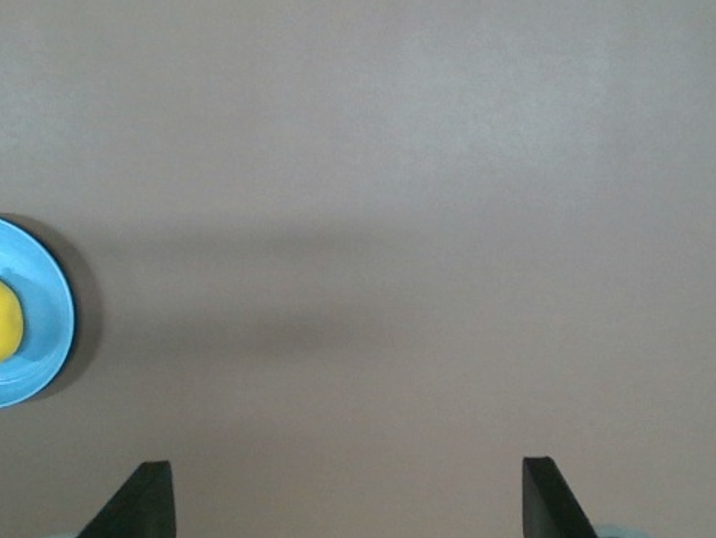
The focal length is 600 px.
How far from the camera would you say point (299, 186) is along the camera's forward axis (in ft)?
1.91

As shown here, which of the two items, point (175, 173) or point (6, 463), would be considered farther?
point (6, 463)

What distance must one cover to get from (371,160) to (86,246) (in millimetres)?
297

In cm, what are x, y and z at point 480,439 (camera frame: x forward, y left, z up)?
(61.6, -12.8, -17.7)

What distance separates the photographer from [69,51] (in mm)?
571

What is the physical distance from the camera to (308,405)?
619mm

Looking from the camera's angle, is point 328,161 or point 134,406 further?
point 134,406

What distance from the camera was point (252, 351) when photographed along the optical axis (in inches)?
24.14

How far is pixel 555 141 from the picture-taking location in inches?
22.02

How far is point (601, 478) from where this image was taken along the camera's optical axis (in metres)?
0.62

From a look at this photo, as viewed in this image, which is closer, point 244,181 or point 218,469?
point 244,181

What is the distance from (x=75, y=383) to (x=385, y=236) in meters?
0.36

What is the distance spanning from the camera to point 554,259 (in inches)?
22.80

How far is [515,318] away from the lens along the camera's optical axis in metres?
0.59

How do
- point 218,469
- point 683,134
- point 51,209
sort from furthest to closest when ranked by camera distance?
point 218,469 → point 51,209 → point 683,134

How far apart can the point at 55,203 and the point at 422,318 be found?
15.00 inches

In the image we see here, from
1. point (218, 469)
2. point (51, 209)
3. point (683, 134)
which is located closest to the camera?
point (683, 134)

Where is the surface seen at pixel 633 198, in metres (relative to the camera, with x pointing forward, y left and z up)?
(0.564, -0.270, 0.069)

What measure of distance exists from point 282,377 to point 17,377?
0.27 metres

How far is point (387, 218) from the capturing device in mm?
582

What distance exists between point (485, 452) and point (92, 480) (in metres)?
0.42

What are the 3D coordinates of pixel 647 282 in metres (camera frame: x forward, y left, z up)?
(0.578, -0.290, -0.014)

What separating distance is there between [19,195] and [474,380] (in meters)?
0.49
